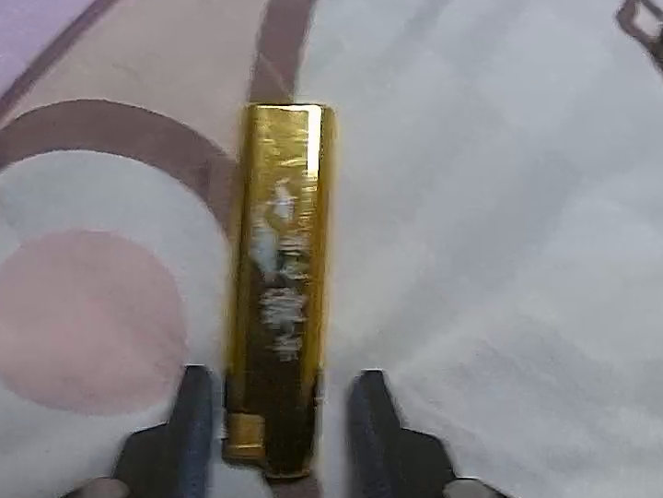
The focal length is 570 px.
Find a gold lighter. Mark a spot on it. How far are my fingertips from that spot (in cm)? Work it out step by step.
Where the fingertips would meet: pixel (289, 399), depth ≈ 12.9 cm
Gold lighter: pixel (281, 282), depth ≈ 11.6 cm
Ahead = object depth - fingertip depth = 11.6 - 12.9 = -1.3 cm
Right of the fingertips ≈ -0.2 cm
Down from the fingertips ≈ -2.8 cm
Distance = √(ahead² + right² + down²) = √((-1.3)² + (-0.2)² + (-2.8)²) = 3.1 cm
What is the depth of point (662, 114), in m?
0.147
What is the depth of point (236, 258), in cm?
11.8
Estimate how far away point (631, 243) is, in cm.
13.9
